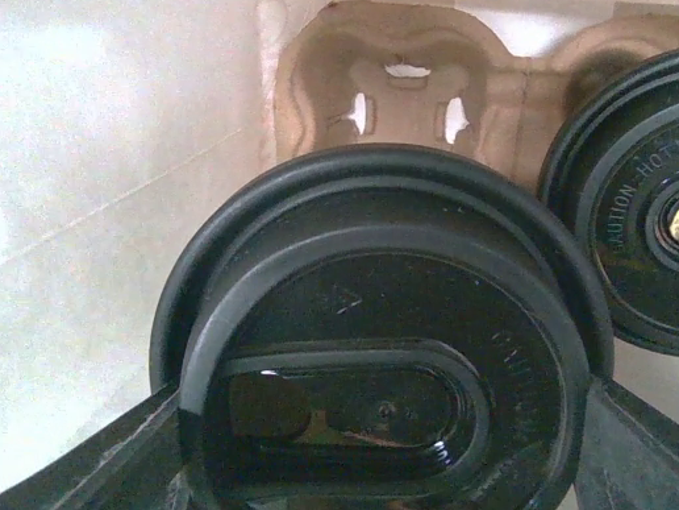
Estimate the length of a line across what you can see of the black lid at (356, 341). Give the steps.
Real size ≈ 8.4 cm
Edges: (153, 341), (611, 341)
Size in pixels = 611 - 153 = 458 px
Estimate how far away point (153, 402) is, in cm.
8.3
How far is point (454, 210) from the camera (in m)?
0.086
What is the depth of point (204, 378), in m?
0.079
